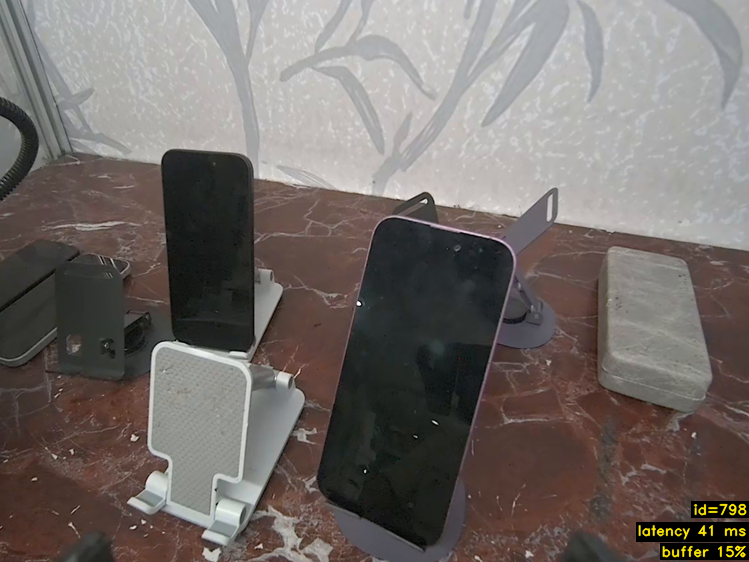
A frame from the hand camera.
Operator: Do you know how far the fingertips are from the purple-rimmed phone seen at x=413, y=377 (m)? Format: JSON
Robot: {"result_m": 0.133}
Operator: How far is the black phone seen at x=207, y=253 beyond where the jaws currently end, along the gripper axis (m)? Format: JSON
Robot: {"result_m": 0.262}
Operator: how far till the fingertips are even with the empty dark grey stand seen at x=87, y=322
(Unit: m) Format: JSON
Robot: {"result_m": 0.238}
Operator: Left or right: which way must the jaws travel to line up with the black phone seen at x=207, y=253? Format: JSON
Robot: {"result": "left"}
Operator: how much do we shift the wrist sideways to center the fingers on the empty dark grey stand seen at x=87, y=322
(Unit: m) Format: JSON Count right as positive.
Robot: {"right_m": -0.193}
